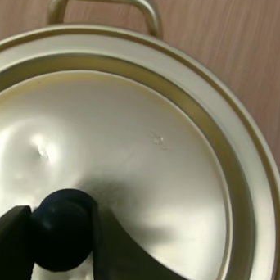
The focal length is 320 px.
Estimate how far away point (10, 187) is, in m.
0.145
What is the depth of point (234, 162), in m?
0.133
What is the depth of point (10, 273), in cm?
10.0
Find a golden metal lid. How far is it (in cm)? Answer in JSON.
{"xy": [156, 146], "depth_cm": 14.0}
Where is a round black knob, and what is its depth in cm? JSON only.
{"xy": [62, 230], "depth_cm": 11.5}
